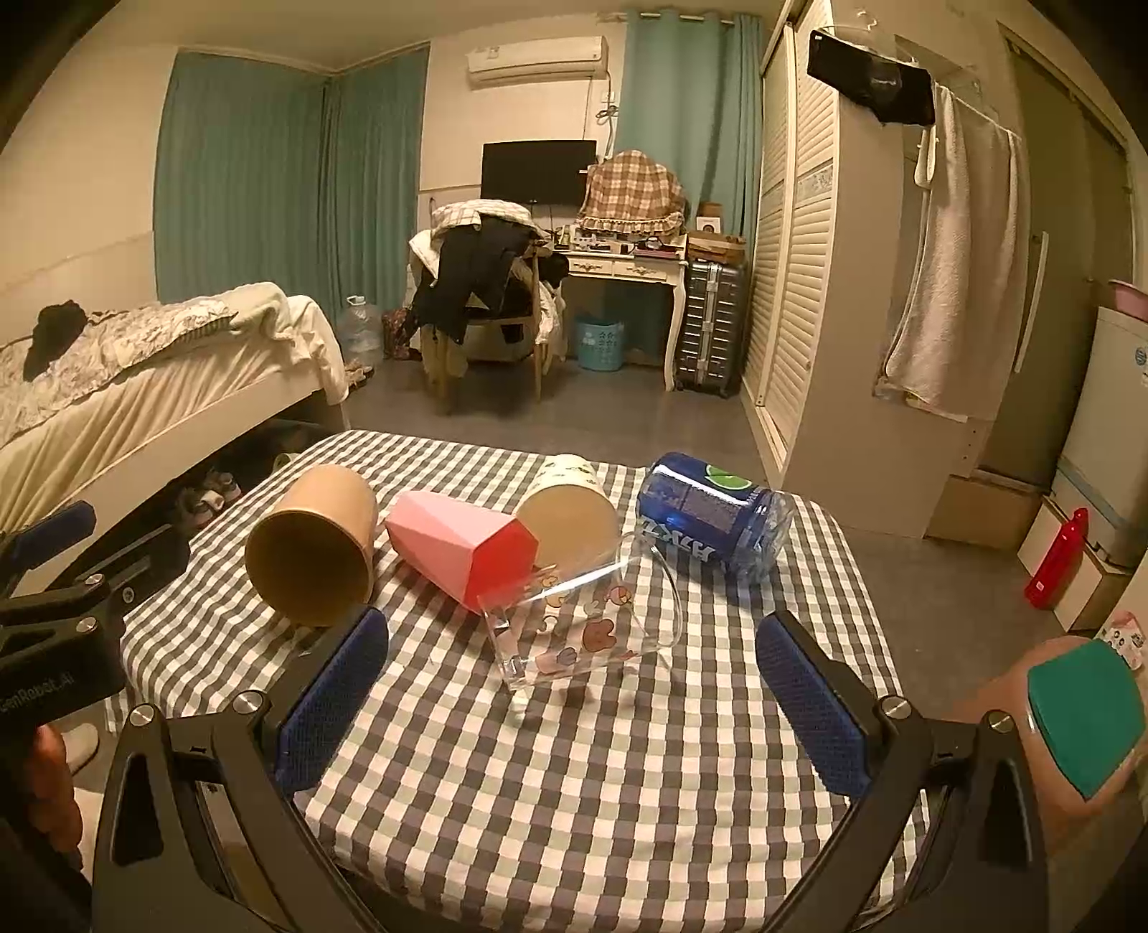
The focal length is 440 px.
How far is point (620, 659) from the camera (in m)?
0.22
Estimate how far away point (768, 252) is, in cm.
183.3
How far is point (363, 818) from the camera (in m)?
0.14
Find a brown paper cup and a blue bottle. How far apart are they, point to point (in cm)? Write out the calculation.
Brown paper cup: at (308, 555), depth ≈ 27.7 cm
Blue bottle: at (695, 507), depth ≈ 30.7 cm
Offset in the image plane ≈ 28.1 cm
Depth offset = 30.7 − 27.7 = 3.0 cm
Total distance = √(offset in the image plane² + depth offset²) = √(28.1² + 3.0²) = 28.3 cm
